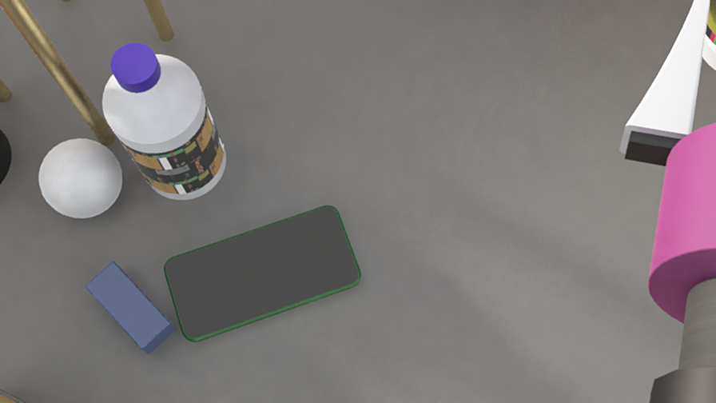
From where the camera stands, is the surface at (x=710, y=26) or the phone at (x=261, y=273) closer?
surface at (x=710, y=26)
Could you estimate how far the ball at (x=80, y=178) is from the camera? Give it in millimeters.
649
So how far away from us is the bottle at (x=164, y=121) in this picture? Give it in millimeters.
586
